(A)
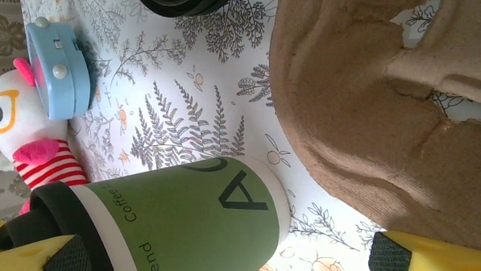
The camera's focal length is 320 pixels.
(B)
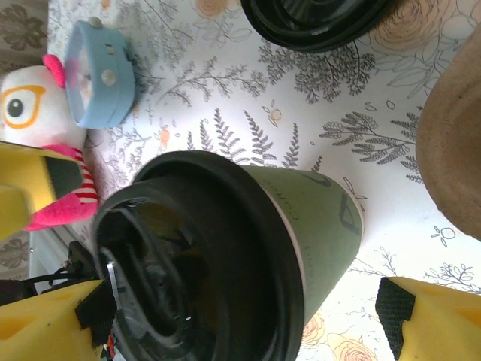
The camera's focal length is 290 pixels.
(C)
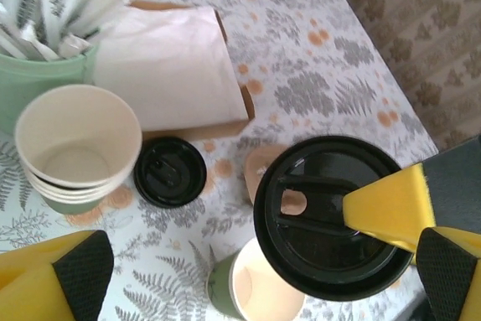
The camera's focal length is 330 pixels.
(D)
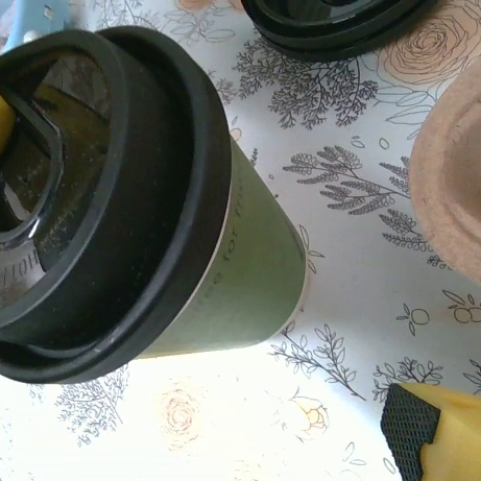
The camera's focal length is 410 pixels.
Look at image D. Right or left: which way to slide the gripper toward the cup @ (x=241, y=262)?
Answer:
right
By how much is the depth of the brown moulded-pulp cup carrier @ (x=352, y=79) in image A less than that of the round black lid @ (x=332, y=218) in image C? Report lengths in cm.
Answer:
5.6
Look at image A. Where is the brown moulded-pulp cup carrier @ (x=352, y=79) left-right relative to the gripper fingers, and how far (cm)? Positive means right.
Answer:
+4.6
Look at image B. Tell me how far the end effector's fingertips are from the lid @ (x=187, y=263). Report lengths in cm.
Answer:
2.2
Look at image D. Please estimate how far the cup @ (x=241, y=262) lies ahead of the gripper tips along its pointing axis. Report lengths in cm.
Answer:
2.1
